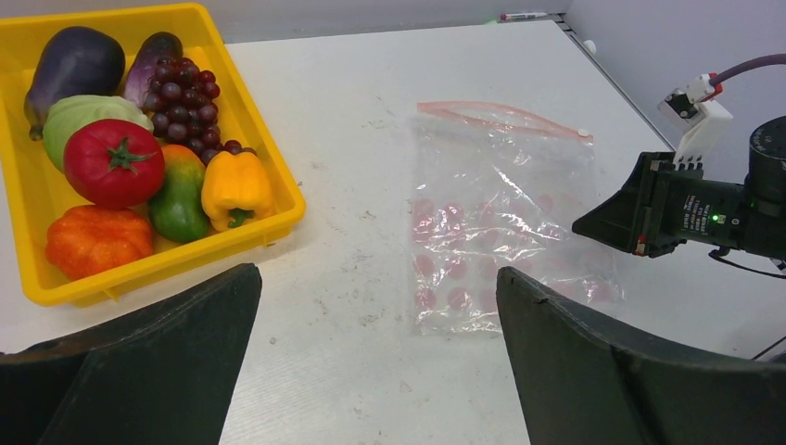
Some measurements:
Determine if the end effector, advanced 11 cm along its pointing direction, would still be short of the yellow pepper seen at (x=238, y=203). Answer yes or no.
Yes
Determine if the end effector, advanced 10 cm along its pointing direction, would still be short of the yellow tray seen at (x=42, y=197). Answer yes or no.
Yes
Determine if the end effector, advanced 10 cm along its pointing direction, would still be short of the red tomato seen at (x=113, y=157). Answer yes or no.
Yes
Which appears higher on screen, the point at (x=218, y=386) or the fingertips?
The fingertips are higher in the picture.
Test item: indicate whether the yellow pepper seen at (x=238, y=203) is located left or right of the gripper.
The answer is left.
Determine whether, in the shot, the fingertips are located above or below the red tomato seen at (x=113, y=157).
The fingertips appear below the red tomato seen at (x=113, y=157) in the shot.
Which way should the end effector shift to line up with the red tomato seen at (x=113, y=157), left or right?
I'd say left.
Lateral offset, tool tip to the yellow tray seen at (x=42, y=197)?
35.3 cm to the left to line up with the yellow tray seen at (x=42, y=197).
